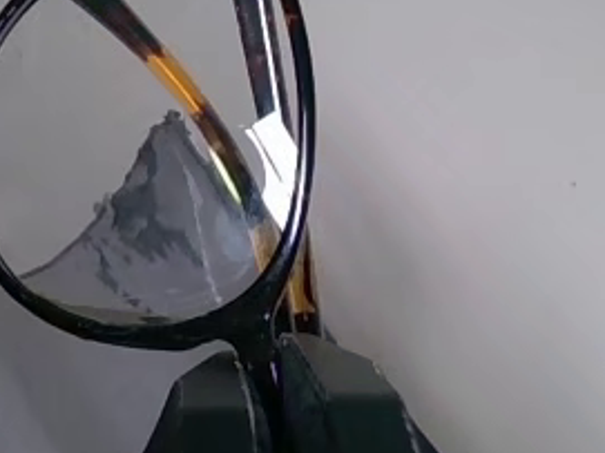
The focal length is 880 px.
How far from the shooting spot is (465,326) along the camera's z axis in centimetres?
23.0

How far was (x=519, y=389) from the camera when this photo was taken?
0.732 ft

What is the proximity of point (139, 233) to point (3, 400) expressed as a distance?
0.081m

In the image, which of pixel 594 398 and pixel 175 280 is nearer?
pixel 175 280

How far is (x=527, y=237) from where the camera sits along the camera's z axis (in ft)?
0.829

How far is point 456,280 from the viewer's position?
0.780 feet

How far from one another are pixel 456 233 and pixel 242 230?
141mm

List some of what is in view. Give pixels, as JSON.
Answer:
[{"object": "bridge", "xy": [277, 358]}]

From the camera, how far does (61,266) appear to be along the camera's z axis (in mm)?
131

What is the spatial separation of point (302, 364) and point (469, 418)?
137 millimetres

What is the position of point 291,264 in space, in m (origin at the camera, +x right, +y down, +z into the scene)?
(-0.001, 0.005, 0.109)

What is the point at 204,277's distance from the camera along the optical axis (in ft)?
0.383

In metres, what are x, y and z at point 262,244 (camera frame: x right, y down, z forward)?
(-0.005, 0.002, 0.112)

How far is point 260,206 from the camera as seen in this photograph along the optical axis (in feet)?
0.374

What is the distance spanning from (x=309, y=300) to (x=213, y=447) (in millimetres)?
50

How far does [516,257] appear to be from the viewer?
0.247 meters

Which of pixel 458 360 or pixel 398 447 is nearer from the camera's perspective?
pixel 398 447

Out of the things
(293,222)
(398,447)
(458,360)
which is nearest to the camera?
(398,447)
